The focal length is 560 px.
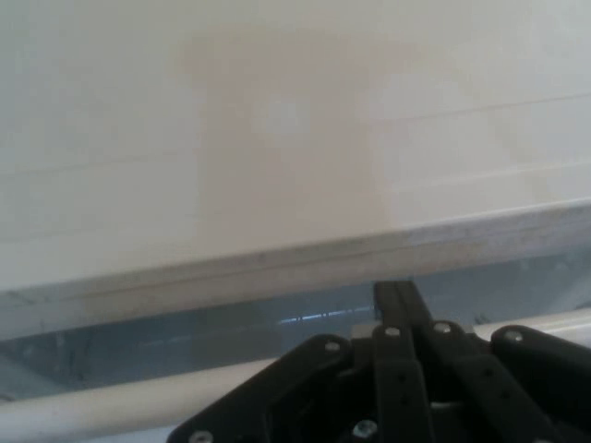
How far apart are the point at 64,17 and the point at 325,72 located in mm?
134

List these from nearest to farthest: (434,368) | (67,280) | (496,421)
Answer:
1. (496,421)
2. (434,368)
3. (67,280)

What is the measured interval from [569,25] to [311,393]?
24.1 cm

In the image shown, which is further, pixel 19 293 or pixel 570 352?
pixel 19 293

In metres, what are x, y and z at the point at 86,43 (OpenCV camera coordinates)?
(-0.101, -0.086, 0.272)

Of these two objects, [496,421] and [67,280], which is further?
[67,280]

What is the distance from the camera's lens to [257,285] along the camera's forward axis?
246 millimetres

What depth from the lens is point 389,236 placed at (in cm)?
22.9

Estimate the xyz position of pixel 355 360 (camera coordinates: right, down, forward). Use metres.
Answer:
(0.014, 0.034, 0.135)

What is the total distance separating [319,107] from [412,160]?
1.92 inches

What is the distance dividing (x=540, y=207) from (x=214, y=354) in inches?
13.36

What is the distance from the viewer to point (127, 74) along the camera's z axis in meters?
0.263

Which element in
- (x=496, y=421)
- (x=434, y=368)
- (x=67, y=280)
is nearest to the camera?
(x=496, y=421)

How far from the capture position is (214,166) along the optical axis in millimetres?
240

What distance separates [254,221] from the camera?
0.228m

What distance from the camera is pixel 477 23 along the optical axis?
0.277 metres

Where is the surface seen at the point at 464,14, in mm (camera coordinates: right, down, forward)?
(84, -103, 280)

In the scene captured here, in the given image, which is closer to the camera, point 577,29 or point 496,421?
point 496,421

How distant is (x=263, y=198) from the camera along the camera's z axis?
0.763 feet

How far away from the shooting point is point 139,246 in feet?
0.732

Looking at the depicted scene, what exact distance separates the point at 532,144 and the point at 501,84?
34 millimetres

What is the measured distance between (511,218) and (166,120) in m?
0.154

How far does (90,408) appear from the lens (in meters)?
0.211
